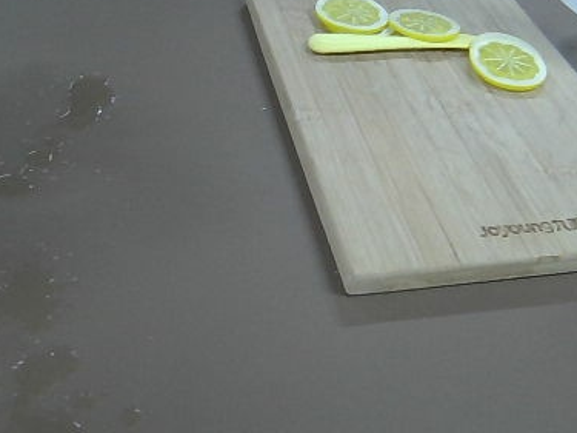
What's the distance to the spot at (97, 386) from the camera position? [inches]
13.2
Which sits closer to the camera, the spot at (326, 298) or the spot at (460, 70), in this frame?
spot at (326, 298)
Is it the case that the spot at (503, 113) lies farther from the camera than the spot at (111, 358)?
yes
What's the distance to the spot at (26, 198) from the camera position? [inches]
16.4
